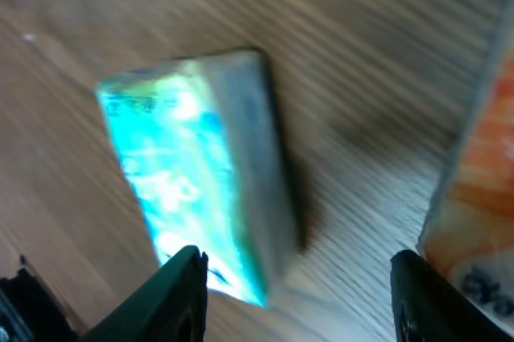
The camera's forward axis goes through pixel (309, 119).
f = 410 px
hey, could you tell me where the teal packet is compared to the gripper's fingertips? i'd like x, y, z in millimetres, with the camera's axes being x right, y down, z forward. (-33, -37, 17)
